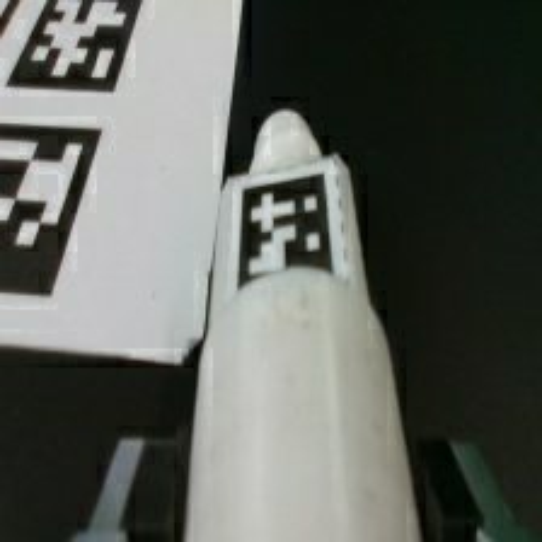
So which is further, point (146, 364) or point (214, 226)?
Point (214, 226)
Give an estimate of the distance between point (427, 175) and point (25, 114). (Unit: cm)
16.0 centimeters
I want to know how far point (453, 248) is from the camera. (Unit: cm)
13.0 centimeters
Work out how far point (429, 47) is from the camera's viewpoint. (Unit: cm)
17.6 centimeters
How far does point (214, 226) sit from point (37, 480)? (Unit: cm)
6.6 centimeters
